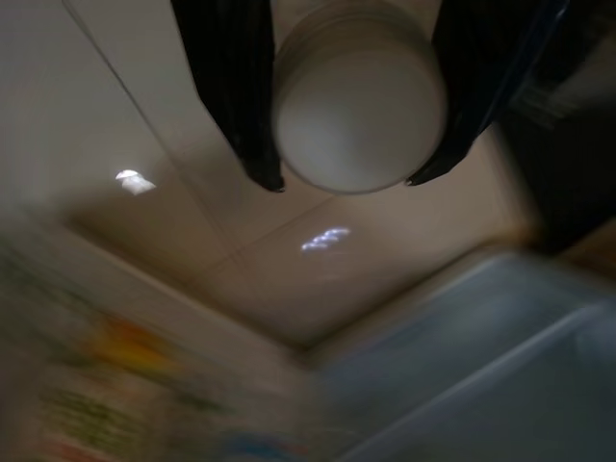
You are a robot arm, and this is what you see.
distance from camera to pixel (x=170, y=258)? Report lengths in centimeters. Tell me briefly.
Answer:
The distance from the camera to pixel (x=170, y=258) is 76.5 centimeters.
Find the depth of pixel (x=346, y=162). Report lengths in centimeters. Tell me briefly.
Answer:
From the lens, pixel (x=346, y=162) is about 8.2 centimeters away.
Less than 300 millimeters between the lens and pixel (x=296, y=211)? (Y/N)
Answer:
N
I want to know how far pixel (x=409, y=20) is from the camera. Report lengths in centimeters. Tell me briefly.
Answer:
The depth of pixel (x=409, y=20) is 7.6 centimeters.
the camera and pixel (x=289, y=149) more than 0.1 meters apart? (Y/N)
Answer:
N
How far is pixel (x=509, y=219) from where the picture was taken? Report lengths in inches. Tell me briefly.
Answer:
The depth of pixel (x=509, y=219) is 32.9 inches.
